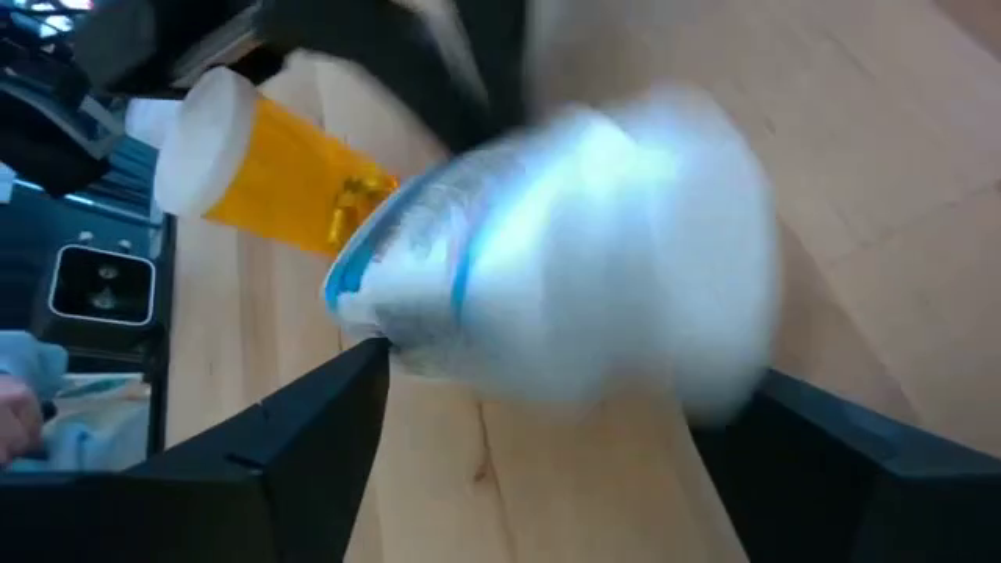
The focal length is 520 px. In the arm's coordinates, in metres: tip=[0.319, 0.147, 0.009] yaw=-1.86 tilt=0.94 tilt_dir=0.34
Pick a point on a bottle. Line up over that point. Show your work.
Bottle: at (565, 268)
Where the gripper would land: (553, 372)
Gap right in the image ≈ 0.023 m
Gap up in the image ≈ 0.008 m
Image right, in the arm's axes = (cos(yaw), sin(yaw)) = (cos(-1.86), sin(-1.86)) = (-0.285, -0.958)
Image up, in the arm's axes = (-sin(yaw), cos(yaw)) = (0.958, -0.285)
Move = gap right · image right + gap up · image up = 0.023 · (-0.285, -0.958) + 0.008 · (0.958, -0.285) = (0.001, -0.024) m
Target = tip + move = (0.319, 0.147) + (0.001, -0.024) = (0.320, 0.123) m
Length of the move = √(0.001² + (-0.024)²) = 0.024 m
Lined up before moving (within 0.02 m)? 0.024 ≥ 0.02, so no
